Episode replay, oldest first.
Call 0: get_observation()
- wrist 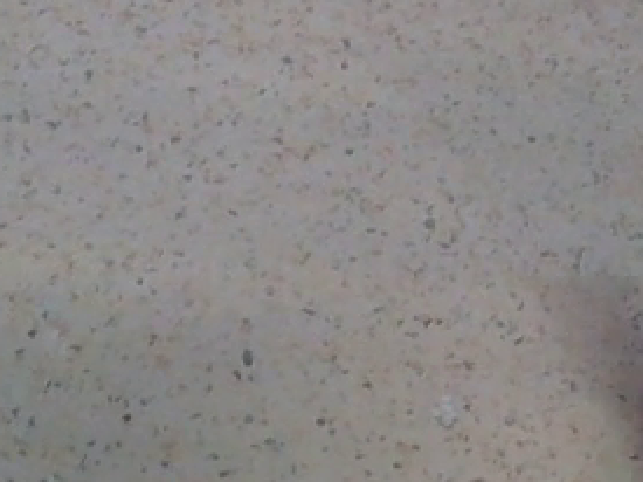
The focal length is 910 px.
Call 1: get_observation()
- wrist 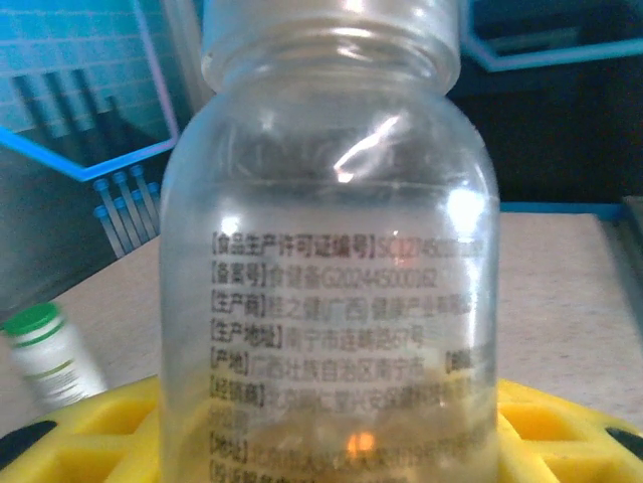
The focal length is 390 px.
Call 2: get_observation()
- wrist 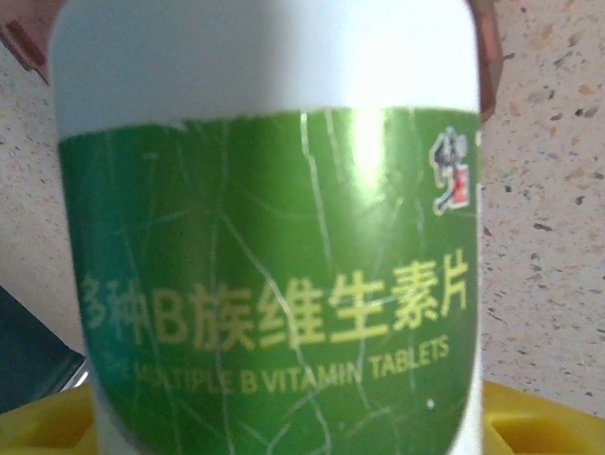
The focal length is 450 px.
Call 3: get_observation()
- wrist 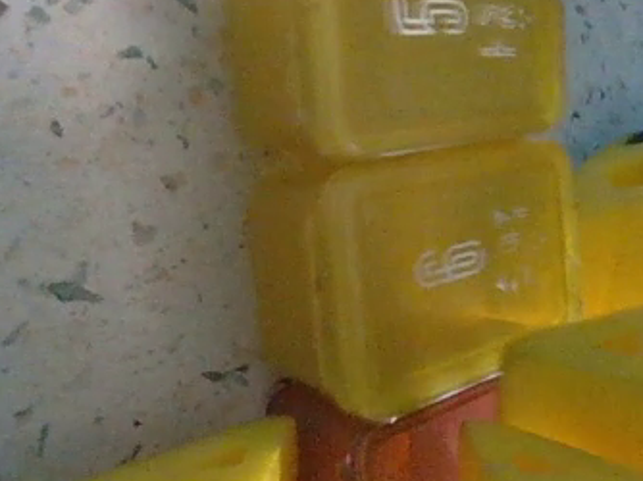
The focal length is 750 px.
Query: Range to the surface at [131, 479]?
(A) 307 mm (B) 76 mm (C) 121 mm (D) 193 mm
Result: (B) 76 mm
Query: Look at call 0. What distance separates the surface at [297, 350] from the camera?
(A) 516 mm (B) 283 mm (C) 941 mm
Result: (B) 283 mm
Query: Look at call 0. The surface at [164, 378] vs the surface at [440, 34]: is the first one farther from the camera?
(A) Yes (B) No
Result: (B) No
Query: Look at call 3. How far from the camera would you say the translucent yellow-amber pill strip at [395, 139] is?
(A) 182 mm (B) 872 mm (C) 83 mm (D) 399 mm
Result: (C) 83 mm
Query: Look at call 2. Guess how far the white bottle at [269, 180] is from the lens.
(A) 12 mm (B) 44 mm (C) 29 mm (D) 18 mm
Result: (B) 44 mm
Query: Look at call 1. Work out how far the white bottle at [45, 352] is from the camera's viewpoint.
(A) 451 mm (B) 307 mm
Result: (B) 307 mm
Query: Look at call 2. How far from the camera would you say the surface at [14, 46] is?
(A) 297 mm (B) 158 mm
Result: (B) 158 mm
